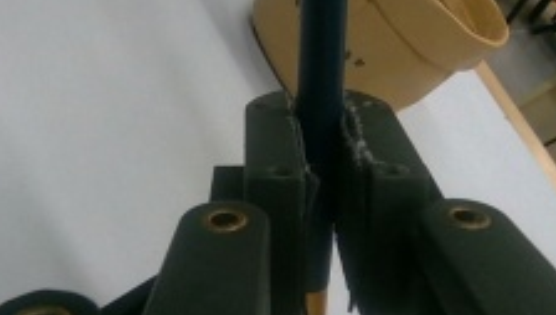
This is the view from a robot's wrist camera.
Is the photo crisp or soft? The photo is soft and slightly blurry.
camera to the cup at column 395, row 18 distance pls Roughly 7.6 in.
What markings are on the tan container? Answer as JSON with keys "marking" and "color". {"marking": "small spots", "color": "dark"}
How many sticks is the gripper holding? The gripper is holding one stick.
